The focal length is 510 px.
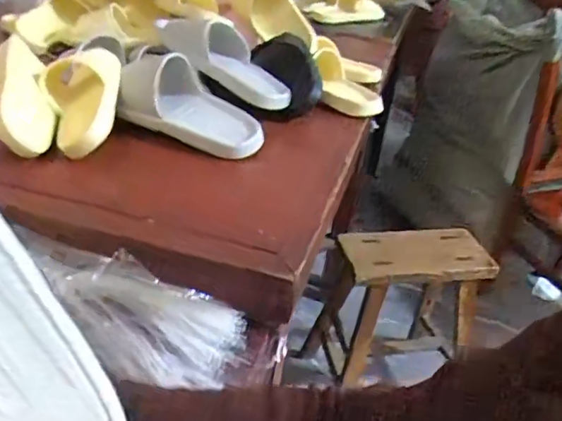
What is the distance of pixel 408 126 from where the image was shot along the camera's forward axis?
1819 mm

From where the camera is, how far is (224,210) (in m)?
0.894

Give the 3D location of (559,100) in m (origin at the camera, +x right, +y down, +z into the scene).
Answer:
(0.798, -0.315, 1.474)

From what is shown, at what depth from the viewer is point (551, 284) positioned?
181.6 cm

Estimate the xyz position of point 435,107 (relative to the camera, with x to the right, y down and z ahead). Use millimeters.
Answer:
(532, -357, 1775)

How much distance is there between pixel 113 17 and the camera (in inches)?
38.25

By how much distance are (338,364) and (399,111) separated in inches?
33.95

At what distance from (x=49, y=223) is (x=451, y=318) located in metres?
1.277

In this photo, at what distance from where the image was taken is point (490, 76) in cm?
158.7

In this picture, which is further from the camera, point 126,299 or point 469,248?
point 469,248

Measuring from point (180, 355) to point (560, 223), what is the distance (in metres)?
1.601

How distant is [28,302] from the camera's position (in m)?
0.283

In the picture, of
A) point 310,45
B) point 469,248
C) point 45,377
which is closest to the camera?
point 45,377

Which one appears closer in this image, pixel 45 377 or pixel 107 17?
pixel 45 377

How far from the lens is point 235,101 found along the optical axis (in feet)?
2.559

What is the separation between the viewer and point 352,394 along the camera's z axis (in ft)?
1.186

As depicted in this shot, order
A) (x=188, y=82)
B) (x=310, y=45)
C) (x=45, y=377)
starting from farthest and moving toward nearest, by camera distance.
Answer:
(x=310, y=45), (x=188, y=82), (x=45, y=377)

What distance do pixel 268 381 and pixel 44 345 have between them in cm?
27.3

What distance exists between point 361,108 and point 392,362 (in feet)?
2.912

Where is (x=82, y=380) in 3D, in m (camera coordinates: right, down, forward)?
(-0.112, 0.095, 0.289)

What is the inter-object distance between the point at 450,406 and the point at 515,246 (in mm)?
1569

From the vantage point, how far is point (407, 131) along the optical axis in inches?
72.02

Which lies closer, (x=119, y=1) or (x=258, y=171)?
(x=258, y=171)
